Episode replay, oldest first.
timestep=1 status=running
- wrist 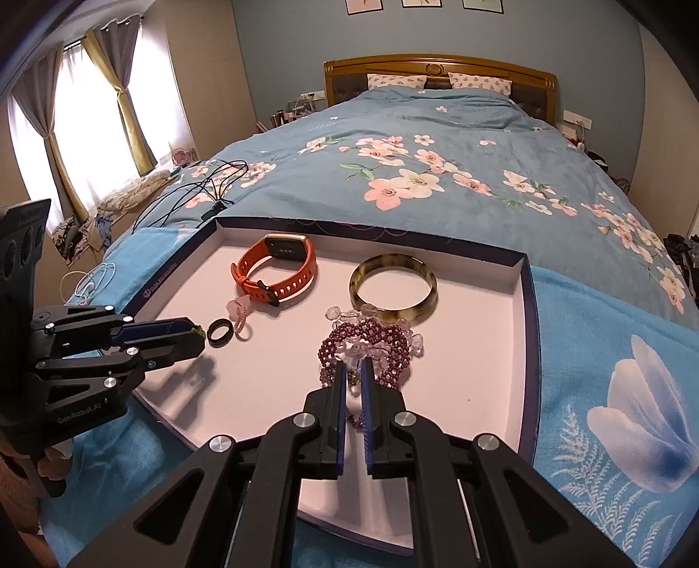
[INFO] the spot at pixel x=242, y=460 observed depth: 67 millimeters
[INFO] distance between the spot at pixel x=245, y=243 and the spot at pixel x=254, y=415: 181 millimeters
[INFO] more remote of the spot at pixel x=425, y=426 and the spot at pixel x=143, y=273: The spot at pixel x=143, y=273
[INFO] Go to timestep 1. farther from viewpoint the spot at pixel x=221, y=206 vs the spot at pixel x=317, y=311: The spot at pixel x=221, y=206
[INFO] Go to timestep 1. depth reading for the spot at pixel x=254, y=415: 140 millimeters
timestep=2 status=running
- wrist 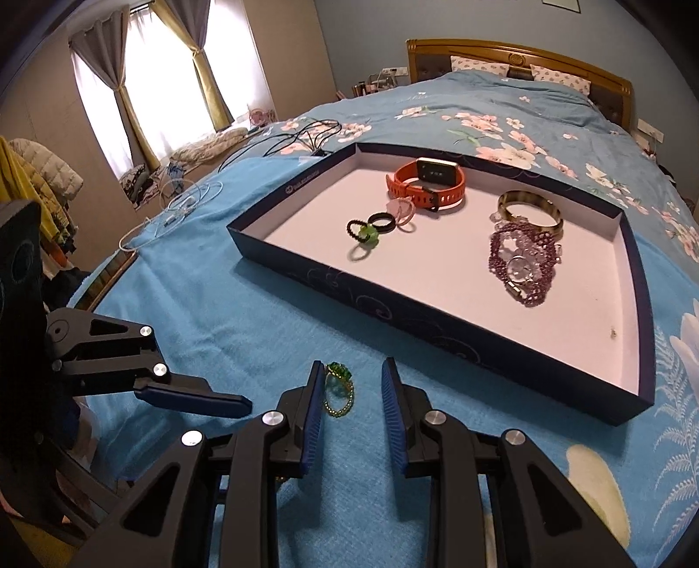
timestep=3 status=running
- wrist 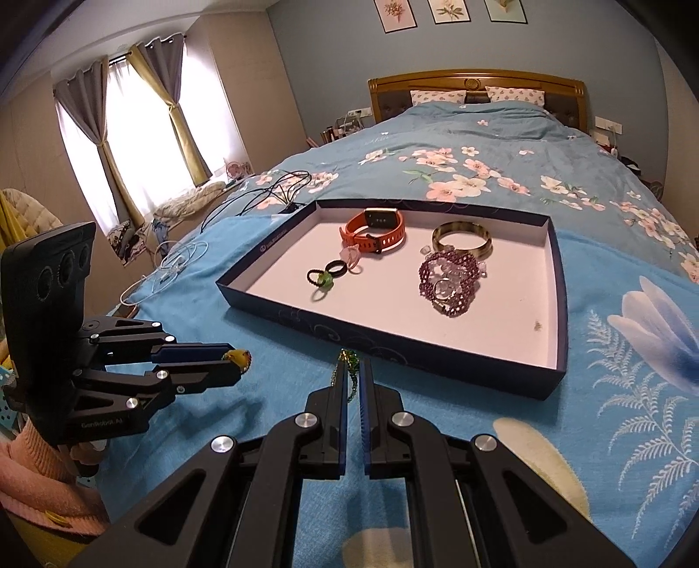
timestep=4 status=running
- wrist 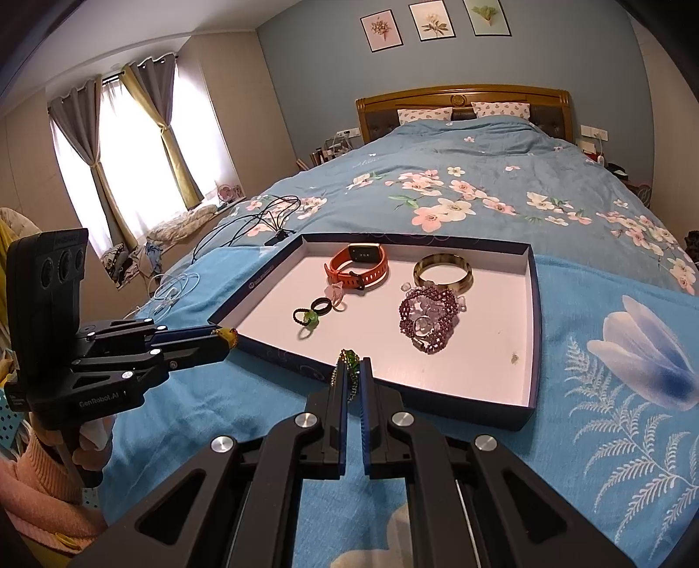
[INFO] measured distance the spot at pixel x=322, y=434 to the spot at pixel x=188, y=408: 205 millimeters
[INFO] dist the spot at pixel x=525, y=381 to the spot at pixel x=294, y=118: 3072 millimeters
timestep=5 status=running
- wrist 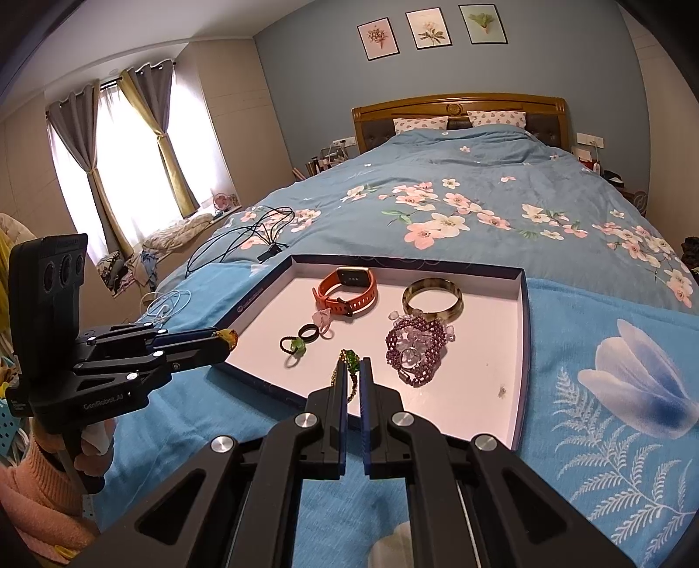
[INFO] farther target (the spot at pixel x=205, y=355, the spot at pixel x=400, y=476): The spot at pixel x=205, y=355
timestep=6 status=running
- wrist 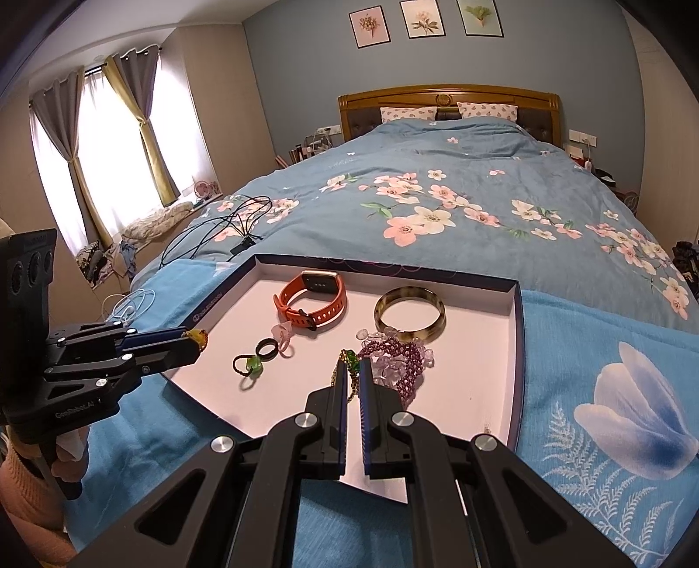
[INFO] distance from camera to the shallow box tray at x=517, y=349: 161 millimeters
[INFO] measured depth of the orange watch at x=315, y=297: 278 millimeters
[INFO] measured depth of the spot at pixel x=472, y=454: 63 millimeters
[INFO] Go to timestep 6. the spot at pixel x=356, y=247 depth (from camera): 465 millimeters
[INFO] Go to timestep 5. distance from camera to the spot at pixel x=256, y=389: 227 millimeters
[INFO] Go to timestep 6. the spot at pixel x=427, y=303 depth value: 242 millimeters
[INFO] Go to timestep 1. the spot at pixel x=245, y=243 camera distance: 258 millimeters
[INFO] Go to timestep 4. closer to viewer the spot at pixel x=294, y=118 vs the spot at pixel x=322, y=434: The spot at pixel x=322, y=434
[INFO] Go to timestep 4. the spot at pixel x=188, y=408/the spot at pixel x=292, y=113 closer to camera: The spot at pixel x=188, y=408
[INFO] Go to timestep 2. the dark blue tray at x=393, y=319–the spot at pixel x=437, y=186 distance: 163 millimeters
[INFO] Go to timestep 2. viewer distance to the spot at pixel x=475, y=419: 105 millimeters
